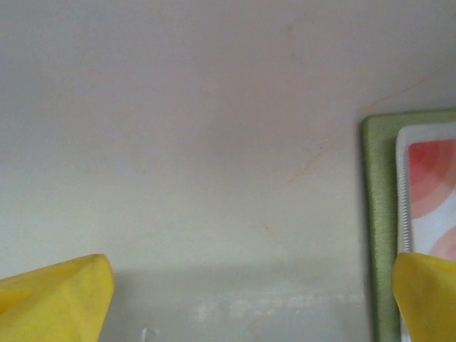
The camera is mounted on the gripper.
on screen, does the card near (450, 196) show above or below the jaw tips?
above
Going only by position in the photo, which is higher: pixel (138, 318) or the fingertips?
the fingertips
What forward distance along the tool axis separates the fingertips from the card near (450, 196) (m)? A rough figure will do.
0.04 m
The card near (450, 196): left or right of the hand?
right
